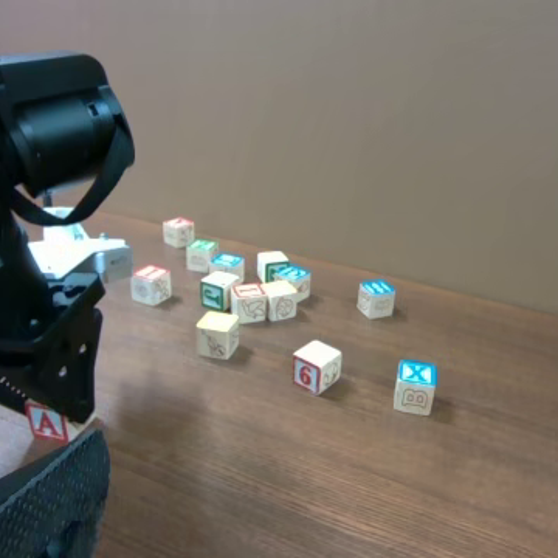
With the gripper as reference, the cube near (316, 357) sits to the left.
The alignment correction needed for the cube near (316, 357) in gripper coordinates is 0.030 m left and 0.160 m down.
